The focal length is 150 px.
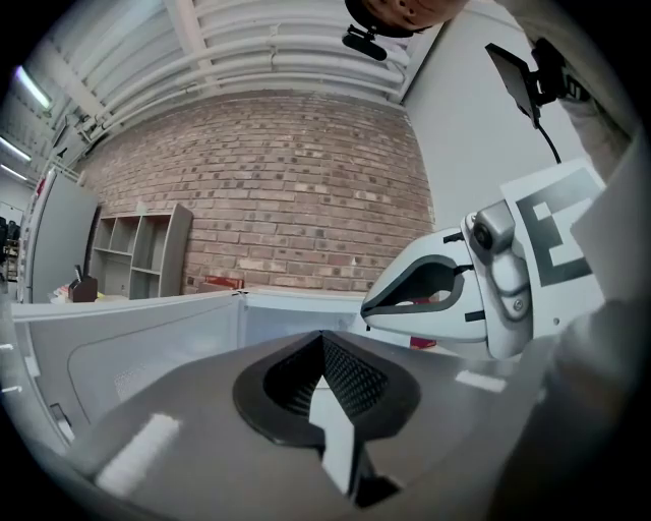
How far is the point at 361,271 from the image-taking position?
2.347 ft

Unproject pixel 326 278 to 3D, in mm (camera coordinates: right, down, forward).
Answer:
(8, 90, 692)

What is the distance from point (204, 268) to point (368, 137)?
1.239 metres

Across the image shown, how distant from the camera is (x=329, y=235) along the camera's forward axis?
0.720 meters

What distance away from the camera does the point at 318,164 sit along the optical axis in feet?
2.528

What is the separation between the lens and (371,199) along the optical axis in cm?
77.6

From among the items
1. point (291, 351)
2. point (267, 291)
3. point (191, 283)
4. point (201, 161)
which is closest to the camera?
point (291, 351)

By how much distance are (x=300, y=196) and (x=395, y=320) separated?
0.736m

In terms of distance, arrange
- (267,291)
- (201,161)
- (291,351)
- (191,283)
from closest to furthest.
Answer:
1. (291,351)
2. (267,291)
3. (191,283)
4. (201,161)

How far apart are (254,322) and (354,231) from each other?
22.79 inches

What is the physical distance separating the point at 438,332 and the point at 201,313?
27.8 cm

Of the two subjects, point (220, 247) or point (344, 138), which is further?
point (344, 138)

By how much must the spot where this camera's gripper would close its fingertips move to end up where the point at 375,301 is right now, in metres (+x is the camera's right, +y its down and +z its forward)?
(0.038, -0.015, 0.021)

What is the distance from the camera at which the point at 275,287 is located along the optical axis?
66.0 centimetres

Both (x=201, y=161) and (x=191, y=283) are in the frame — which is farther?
(x=201, y=161)

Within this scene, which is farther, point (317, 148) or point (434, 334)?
point (317, 148)

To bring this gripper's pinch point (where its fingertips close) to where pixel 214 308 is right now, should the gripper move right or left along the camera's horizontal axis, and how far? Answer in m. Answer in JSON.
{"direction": "left", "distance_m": 0.191}

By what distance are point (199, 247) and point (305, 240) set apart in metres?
0.532

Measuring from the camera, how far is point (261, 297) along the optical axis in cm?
33.5

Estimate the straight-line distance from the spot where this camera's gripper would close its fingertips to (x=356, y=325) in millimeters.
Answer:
290

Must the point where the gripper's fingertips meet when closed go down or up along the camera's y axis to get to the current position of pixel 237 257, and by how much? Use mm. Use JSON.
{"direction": "up", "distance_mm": 56}

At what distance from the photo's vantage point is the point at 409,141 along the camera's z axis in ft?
2.972

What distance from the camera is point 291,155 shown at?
0.761 metres

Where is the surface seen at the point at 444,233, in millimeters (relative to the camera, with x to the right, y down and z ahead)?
(101, -21, 109)

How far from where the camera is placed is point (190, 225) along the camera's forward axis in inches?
25.20

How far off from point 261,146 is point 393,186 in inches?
31.86

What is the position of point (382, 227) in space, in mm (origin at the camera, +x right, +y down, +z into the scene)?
(305, -162, 761)
